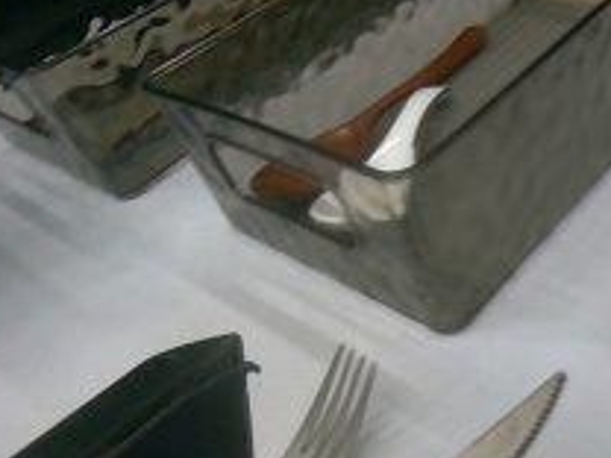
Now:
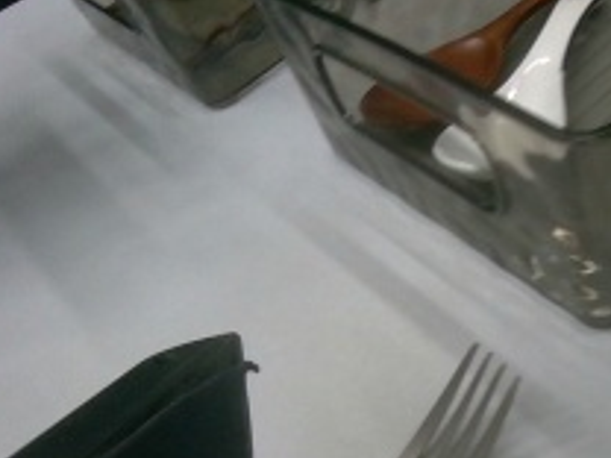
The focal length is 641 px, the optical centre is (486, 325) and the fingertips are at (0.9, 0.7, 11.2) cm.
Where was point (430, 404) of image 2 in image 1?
[310, 403]
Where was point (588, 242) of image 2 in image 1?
[420, 259]
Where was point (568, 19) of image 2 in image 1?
[417, 108]
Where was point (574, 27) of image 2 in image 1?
[423, 114]
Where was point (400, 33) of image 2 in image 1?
[283, 126]
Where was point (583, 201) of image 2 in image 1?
[409, 225]
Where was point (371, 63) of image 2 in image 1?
[255, 144]
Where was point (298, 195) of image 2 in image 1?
[199, 261]
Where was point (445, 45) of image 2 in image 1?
[321, 134]
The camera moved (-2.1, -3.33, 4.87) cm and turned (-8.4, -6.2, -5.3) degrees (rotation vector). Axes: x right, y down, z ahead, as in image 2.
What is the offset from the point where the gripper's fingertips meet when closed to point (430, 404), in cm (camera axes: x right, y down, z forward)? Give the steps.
Same point in image 1: (310, 403)
Lens distortion: small
Corrected for the turn = (310, 403) rotated by (8.4, 6.2, 5.3) degrees = (382, 295)
Parallax in y = 295 − 404 = -109 px
Pixels from centre = 295 − 325 = -30 px
Depth = (focal length × move down − pixels from centre × move ahead) ÷ parallax = (641 × (-3.33) − (-30) × 4.87) ÷ (-109) = (-2134.53 − (-146.1)) ÷ (-109) = -1988.43 ÷ (-109) = 18.2 cm
Right of the camera = (x − centre x) × depth ÷ focal length = (430 − 486) × 18.2 ÷ 641 = -1.6 cm
Down from the camera = (y − centre y) × depth ÷ focal length = (404 − 325) × 18.2 ÷ 641 = 2.2 cm
Offset = (right, down, depth) − fingertips = (-1.6, 2.2, 18.2) − (0.9, 0.7, 11.2) = (-2.5, 1.5, 7.0) cm
Is that point where the fingertips would close? no
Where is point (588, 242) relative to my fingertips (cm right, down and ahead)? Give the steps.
Same point in image 1: (420, 259)
Lens distortion: small
Corrected for the turn = (420, 259) rotated by (8.4, 6.2, 5.3) degrees = (500, 160)
Parallax in x = 500 − 588 = -88 px
Pixels from centre = 500 − 486 = 14 px
Depth = (focal length × move right − pixels from centre × move ahead) ÷ parallax = (641 × (-2.1) − 14 × 4.87) ÷ (-88) = (-1346.1 − 68.18) ÷ (-88) = -1414.28 ÷ (-88) = 16.1 cm
Right of the camera = (x − centre x) × depth ÷ focal length = (588 − 486) × 16.1 ÷ 641 = 2.6 cm
Down from the camera = (y − centre y) × depth ÷ focal length = (242 − 325) × 16.1 ÷ 641 = -2.1 cm
Offset = (right, down, depth) − fingertips = (2.6, -2.1, 16.1) − (0.9, 0.7, 11.2) = (1.7, -2.8, 4.9) cm
Is that point where the fingertips would close? no
